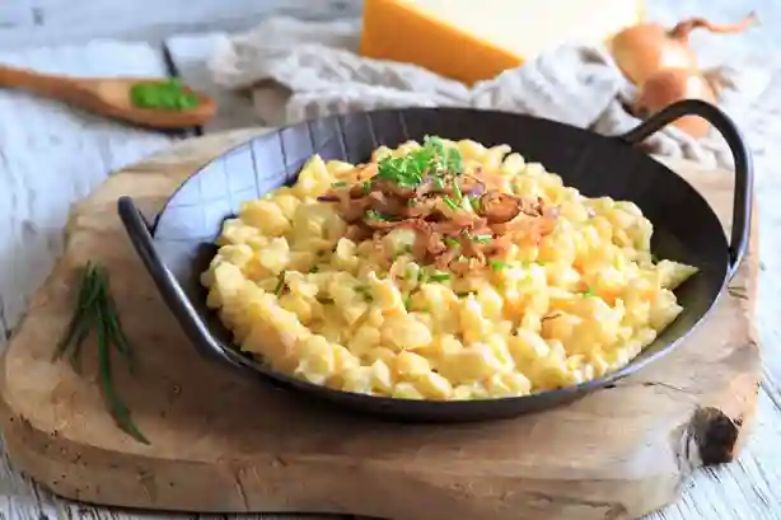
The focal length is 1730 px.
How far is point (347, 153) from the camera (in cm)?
92.3
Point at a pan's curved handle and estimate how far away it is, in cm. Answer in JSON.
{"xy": [737, 154], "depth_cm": 83.0}
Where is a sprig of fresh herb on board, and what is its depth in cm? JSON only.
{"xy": [107, 340], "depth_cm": 80.4}
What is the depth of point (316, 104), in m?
1.042
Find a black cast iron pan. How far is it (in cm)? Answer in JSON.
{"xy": [525, 136], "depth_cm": 92.3}
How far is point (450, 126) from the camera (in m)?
0.931
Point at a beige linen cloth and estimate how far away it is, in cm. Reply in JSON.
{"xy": [359, 82], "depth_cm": 109.7}
